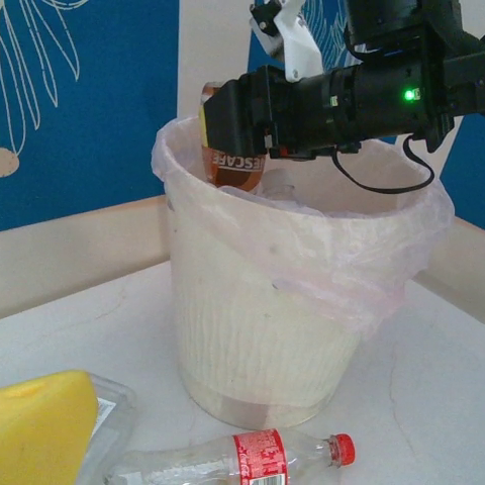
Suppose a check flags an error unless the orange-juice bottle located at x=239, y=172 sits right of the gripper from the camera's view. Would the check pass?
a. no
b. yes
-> a
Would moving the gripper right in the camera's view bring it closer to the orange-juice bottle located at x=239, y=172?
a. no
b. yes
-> a
